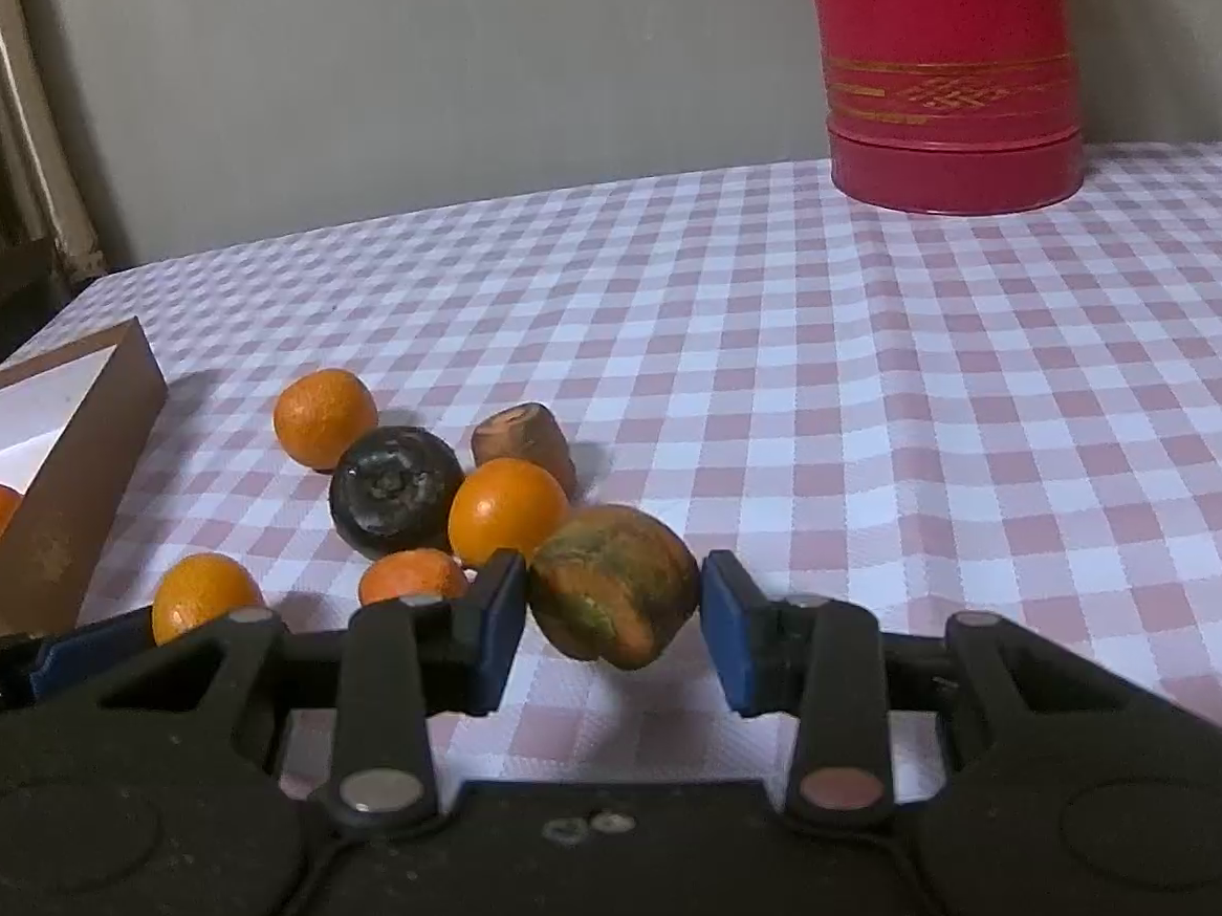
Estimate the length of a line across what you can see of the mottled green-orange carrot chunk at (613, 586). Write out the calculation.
True size ≈ 2.9 cm
Opposite edges: (551, 644), (672, 533)
Apparent size = √((672 − 551)² + (644 − 533)²) = 164 px
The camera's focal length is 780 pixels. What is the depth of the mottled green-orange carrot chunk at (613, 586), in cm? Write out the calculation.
Distance = focal length × true size / apparent size = 780 × 2.9 / 164 = 13.8 cm
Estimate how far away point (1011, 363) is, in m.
0.248
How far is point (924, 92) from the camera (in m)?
0.346
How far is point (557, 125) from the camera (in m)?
0.540
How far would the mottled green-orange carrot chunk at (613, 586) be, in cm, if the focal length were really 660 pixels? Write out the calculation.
Distance = focal length × true size / apparent size = 660 × 2.9 / 164 = 11.7 cm
